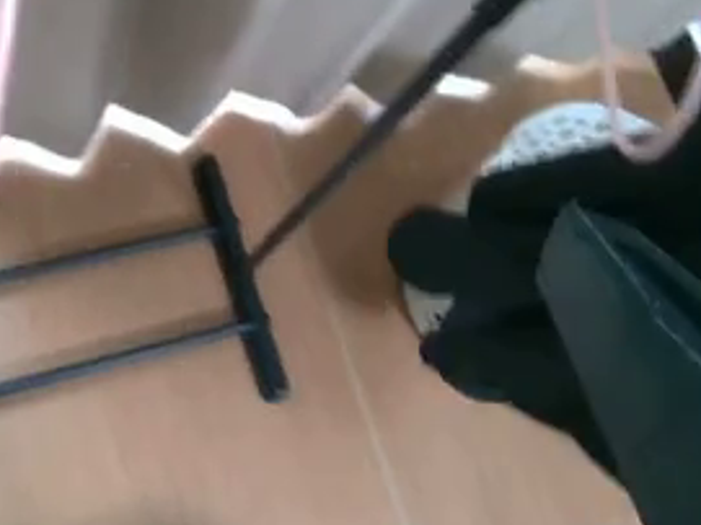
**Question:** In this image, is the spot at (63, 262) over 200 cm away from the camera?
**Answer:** No

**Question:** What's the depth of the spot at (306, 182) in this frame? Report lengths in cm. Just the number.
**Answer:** 145.2

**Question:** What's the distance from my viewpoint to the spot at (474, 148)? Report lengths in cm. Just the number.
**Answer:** 161.1

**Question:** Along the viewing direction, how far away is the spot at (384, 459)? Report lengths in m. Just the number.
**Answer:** 1.367

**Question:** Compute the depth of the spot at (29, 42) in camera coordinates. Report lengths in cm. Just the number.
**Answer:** 95.2

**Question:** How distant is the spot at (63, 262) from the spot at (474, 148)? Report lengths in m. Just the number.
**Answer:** 0.781

